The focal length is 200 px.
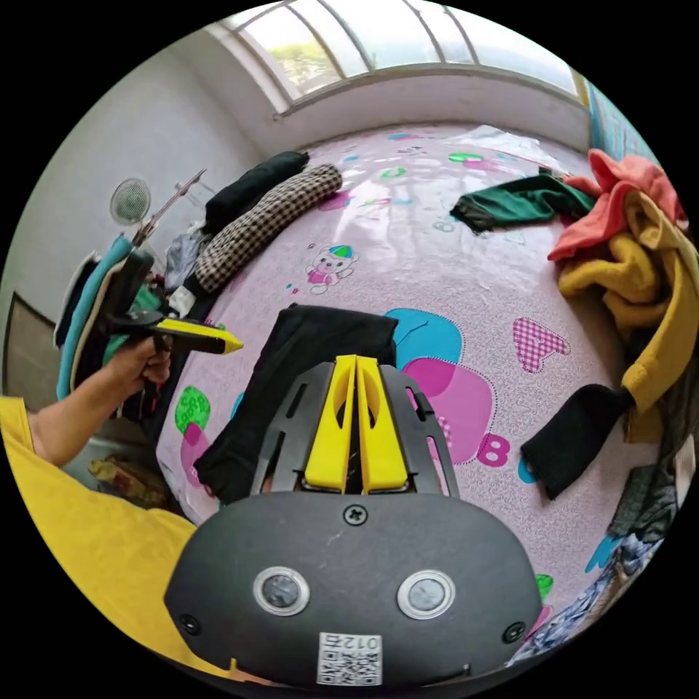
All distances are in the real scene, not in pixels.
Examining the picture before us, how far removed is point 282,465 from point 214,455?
33.0 cm

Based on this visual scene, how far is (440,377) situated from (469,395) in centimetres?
4.6

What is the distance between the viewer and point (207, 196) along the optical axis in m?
1.056

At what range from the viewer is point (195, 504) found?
0.294 metres

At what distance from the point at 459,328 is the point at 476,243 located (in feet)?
0.661

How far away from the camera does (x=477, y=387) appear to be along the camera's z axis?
0.239 meters

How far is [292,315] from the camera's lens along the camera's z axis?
31.8cm

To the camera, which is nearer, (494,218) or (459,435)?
(459,435)

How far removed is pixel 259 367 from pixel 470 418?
329 millimetres

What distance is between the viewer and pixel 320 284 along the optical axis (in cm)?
40.1

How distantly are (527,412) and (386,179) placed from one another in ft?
2.401

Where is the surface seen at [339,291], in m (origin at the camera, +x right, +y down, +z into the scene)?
(-0.023, -0.121, 0.377)

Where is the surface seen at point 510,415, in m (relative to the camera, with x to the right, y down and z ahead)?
(0.206, 0.078, 0.210)

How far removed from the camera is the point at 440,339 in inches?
11.04

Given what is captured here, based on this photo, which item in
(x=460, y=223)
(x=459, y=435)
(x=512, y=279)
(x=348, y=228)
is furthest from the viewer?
(x=348, y=228)

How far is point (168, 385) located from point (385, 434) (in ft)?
2.227

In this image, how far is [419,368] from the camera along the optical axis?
0.276 m

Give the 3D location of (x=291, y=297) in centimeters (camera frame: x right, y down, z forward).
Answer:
(-12.8, -12.3, 41.3)

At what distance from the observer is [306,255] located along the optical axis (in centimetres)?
46.1

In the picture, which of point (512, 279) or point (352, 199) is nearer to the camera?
point (512, 279)

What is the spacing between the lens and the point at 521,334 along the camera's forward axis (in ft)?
0.783

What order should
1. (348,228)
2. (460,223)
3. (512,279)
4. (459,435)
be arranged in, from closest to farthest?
(459,435) → (512,279) → (460,223) → (348,228)
